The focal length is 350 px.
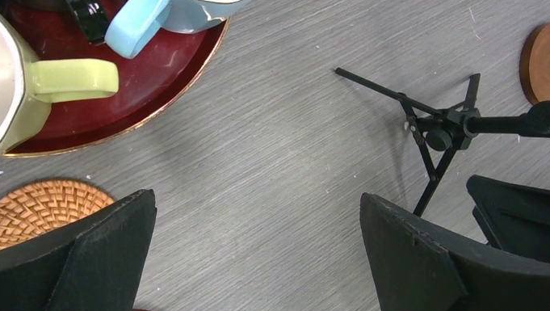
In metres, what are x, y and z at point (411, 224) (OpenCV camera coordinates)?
(0.040, 0.020, 0.103)

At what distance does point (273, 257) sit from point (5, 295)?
0.912 feet

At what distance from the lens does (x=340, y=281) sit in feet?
1.179

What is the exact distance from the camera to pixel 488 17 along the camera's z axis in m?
0.411

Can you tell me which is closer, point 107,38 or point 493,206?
point 107,38

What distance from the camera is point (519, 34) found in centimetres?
43.5

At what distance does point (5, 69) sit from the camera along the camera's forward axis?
0.715ft

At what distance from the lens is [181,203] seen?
288 millimetres

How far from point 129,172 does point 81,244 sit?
0.634 ft

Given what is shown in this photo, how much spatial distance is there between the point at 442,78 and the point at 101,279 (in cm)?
39.4

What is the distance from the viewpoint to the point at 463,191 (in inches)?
16.54

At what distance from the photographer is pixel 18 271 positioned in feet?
0.212

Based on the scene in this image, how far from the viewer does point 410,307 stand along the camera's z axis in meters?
0.100

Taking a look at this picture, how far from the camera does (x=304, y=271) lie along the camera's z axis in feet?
1.119

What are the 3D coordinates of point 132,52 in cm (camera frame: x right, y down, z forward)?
(-7.3, -5.3, 17.7)

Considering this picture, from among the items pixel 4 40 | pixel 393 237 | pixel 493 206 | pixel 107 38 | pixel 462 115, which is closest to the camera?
pixel 393 237

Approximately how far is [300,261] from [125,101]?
0.214 metres

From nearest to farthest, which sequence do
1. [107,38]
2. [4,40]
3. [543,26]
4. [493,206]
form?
1. [4,40]
2. [107,38]
3. [493,206]
4. [543,26]

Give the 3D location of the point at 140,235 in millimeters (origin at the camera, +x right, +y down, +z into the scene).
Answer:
(-51, 30, 129)

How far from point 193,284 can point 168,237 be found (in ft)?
0.159

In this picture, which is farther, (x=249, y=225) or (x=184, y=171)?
(x=249, y=225)

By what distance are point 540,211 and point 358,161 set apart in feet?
0.492

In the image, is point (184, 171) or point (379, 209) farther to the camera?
point (184, 171)
